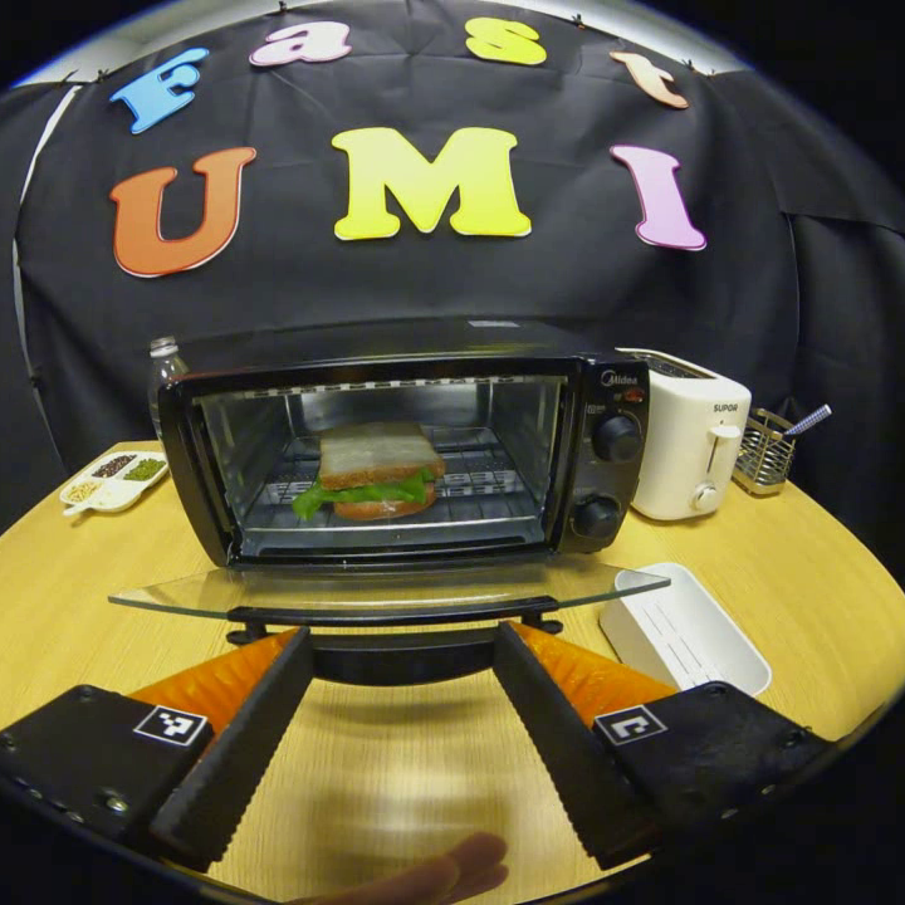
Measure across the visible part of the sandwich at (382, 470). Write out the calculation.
Actual size ≈ 9.5 cm
Edge pixels: (319, 472), (444, 470)
Size in the image = sqrt((444 - 319)^2 + (472 - 470)^2) = 125 px
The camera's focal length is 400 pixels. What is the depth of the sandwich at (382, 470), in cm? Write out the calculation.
Distance = focal length * actual size / size in the image = 400 * 9.5 / 125 = 30.4 cm
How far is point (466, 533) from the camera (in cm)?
29.7
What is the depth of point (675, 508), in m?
0.324
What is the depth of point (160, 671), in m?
0.210
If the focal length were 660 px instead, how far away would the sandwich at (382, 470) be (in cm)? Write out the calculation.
Distance = focal length * actual size / size in the image = 660 * 9.5 / 125 = 50.2 cm
